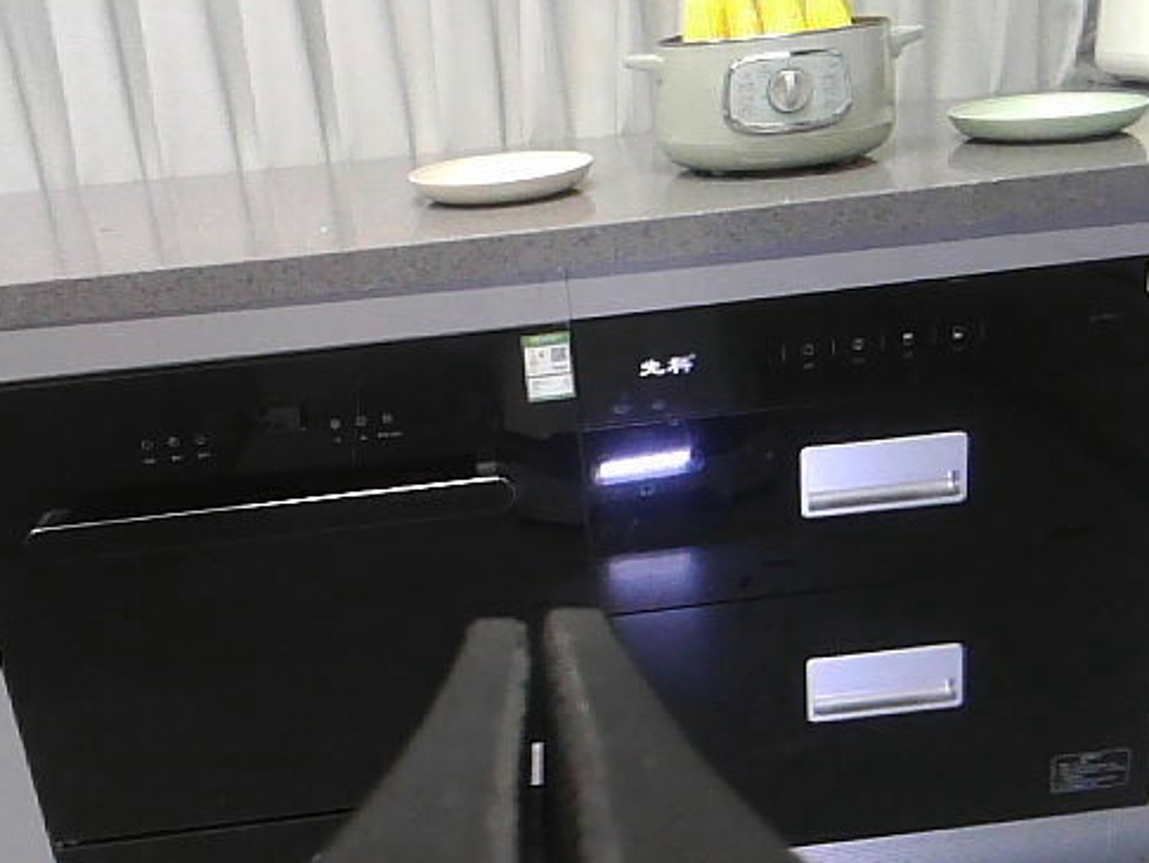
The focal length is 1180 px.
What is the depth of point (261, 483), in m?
1.113
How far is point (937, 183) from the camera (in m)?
1.054
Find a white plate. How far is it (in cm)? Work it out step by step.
Pixel: (540, 176)
Edge pixels: (415, 185), (587, 170)
Apparent size = √((587 - 415)² + (185 - 170)²) = 173 px
True size ≈ 17.3 cm
Depth = focal length × true size / apparent size = 1180 × 17.3 / 173 = 118.0 cm
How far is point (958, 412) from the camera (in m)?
1.136
